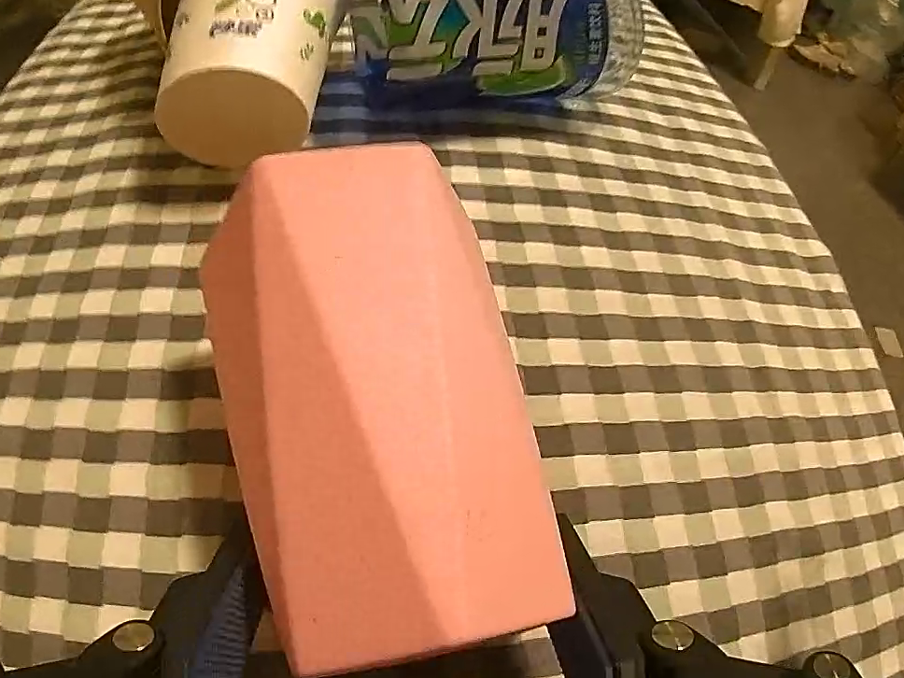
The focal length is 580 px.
Input: Measure the width of the pink cup at pixel (385, 386) from the image. Use cm. Roughly is fine.
Output: About 5 centimetres across.
Input: I want to know how far the checked cloth is from the camera. Use cm. Roughly is fine.
Output: Close to 17 centimetres.
Input: If I drew a straight line from the paper cup at pixel (249, 40) to the bottle at pixel (487, 31), how long would it be? Use cm. Roughly is fine.
Output: That's roughly 8 centimetres.
